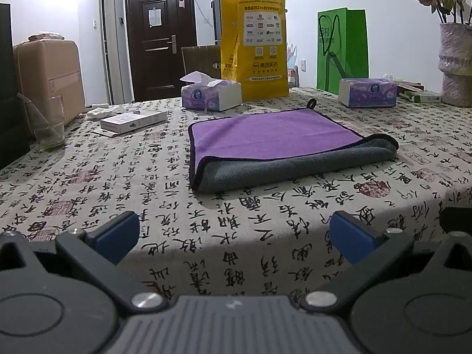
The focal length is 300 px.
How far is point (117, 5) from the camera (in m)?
4.226
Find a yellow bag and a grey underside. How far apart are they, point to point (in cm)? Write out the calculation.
Yellow bag: pixel (253, 19), depth: about 76.5 cm
Grey underside: pixel (222, 176), depth: about 34.4 cm
Offset in the image plane: about 37.7 cm
Depth offset = 76.5 - 34.4 = 42.1 cm
Total distance = sqrt(offset in the image plane^2 + depth offset^2) = sqrt(37.7^2 + 42.1^2) = 56.5 cm
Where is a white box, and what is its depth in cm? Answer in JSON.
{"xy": [140, 118], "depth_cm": 63.9}
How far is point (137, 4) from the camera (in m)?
4.529
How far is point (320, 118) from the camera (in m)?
0.615
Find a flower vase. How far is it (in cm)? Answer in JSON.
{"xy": [457, 53], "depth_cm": 63.6}
